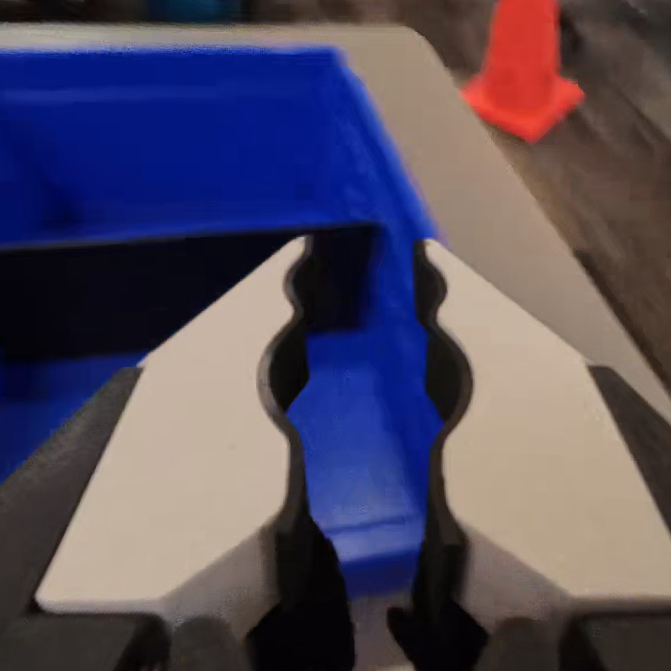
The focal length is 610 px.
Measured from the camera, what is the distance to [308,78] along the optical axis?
1.221 feet

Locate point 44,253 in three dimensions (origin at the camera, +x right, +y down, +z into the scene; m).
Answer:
(-0.121, -0.036, 0.267)

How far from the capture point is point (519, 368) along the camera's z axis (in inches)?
3.66

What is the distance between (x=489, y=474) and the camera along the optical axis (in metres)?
0.076

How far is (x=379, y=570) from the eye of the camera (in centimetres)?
21.9

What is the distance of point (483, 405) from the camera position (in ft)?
0.285

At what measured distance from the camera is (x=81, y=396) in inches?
12.06

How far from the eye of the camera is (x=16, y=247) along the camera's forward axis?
0.265 m

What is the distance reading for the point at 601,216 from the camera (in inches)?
61.76

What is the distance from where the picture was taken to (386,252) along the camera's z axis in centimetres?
29.1

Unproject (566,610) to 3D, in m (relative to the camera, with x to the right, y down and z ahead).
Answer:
(0.024, 0.028, 0.063)
